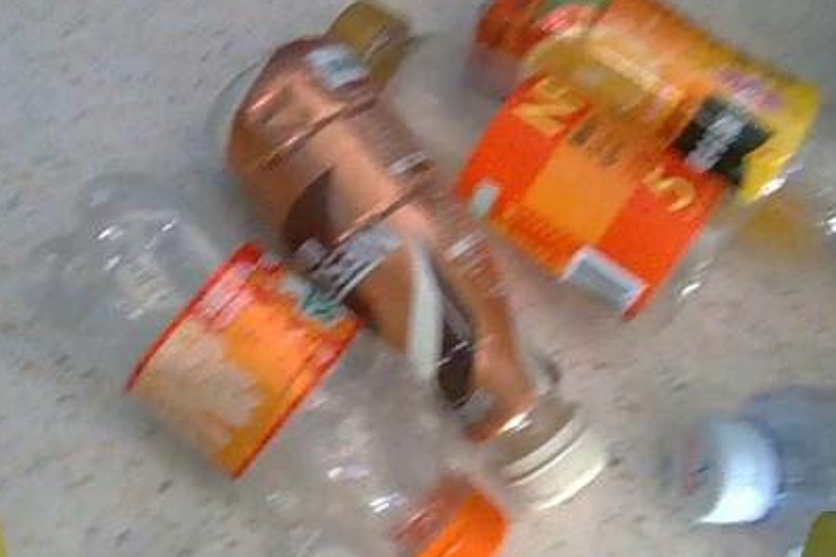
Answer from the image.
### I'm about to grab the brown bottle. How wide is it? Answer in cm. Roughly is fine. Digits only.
5

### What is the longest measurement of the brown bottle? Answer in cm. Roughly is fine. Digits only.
16

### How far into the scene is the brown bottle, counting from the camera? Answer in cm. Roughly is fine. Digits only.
25

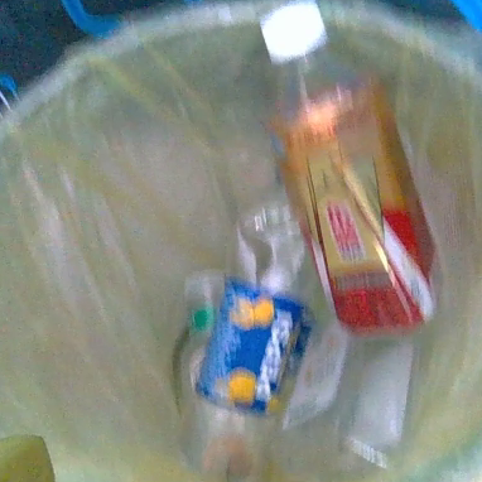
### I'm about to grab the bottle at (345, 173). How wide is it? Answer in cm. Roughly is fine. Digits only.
7

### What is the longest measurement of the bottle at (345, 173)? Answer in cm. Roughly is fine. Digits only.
19

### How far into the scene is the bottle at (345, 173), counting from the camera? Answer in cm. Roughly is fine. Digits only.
25

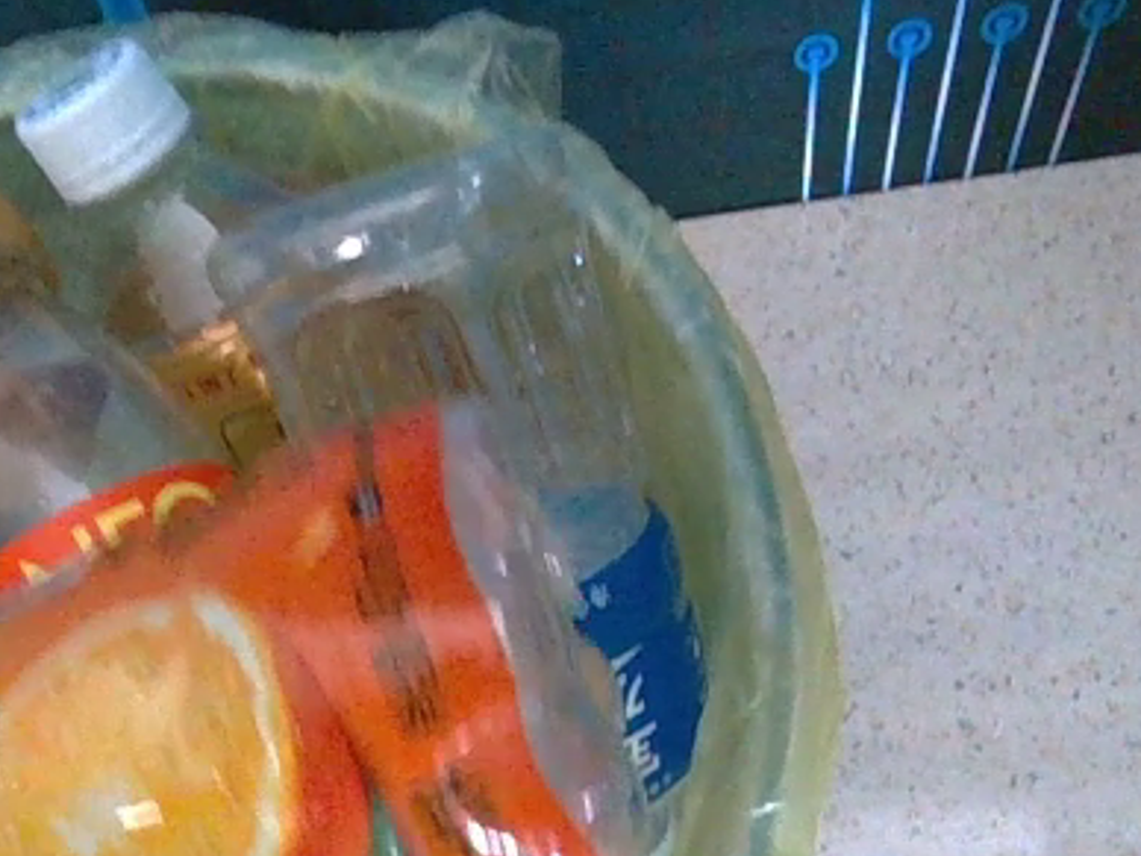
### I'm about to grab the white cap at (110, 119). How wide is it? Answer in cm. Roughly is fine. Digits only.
3

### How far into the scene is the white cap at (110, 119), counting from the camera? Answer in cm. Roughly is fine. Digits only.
21

